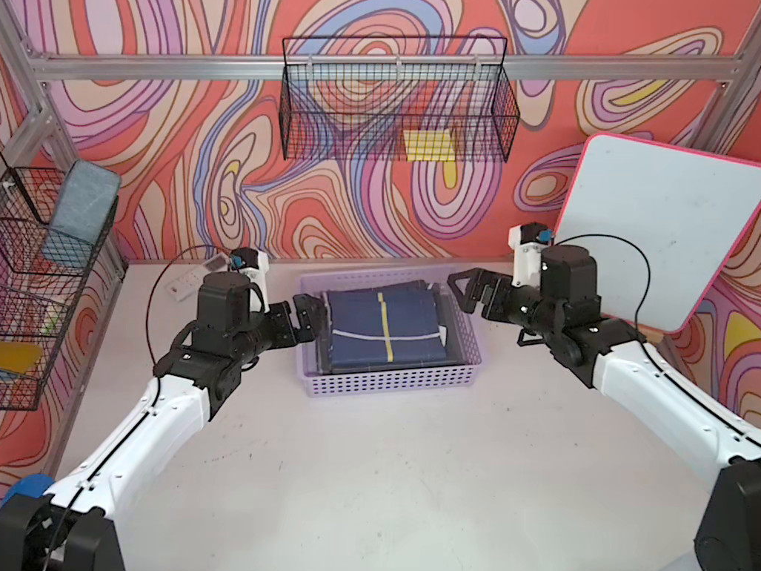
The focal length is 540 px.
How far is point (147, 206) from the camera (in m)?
1.154
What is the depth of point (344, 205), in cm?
116.0
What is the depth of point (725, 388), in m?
0.981
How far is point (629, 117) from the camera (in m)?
1.015
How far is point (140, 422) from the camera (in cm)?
52.1
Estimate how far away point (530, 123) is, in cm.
101.9
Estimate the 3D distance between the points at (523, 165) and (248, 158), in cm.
54.9
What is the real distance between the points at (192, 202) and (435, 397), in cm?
64.1
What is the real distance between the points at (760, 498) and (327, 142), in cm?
85.6
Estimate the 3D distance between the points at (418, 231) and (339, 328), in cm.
33.1
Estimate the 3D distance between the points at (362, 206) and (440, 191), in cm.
16.6
